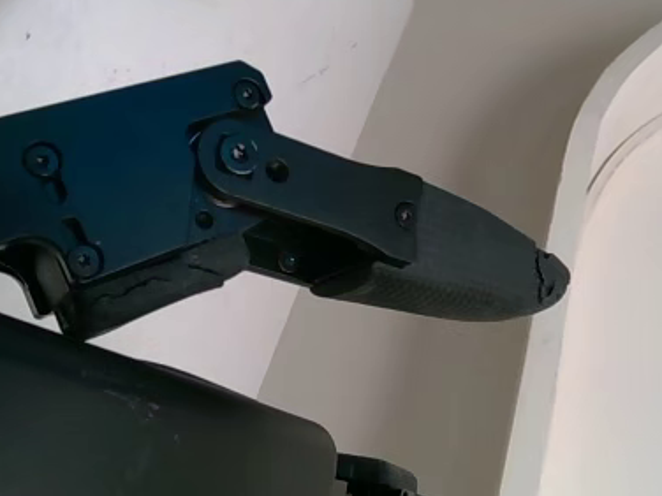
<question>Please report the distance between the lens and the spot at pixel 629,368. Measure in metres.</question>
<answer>1.024 m</answer>
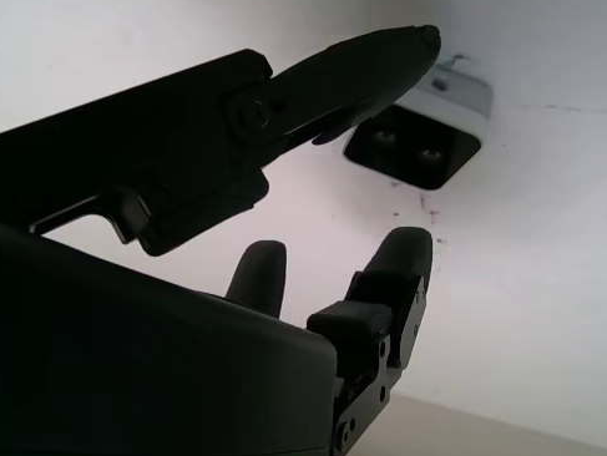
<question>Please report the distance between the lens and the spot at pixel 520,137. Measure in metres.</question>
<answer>0.181 m</answer>
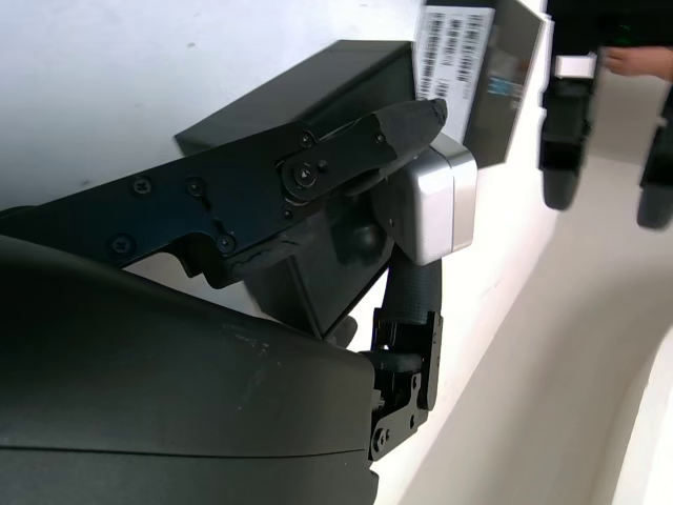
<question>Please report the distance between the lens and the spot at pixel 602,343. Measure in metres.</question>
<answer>1.110 m</answer>
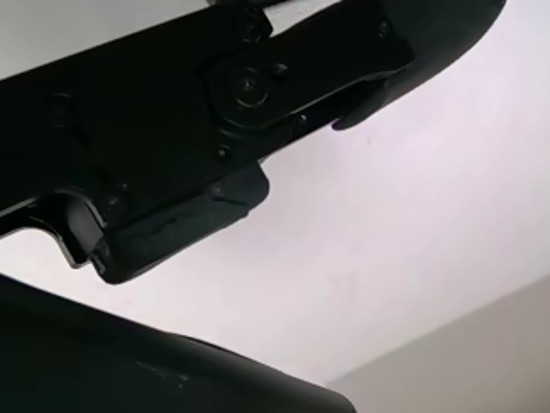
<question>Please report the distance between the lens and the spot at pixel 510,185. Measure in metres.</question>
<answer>0.534 m</answer>
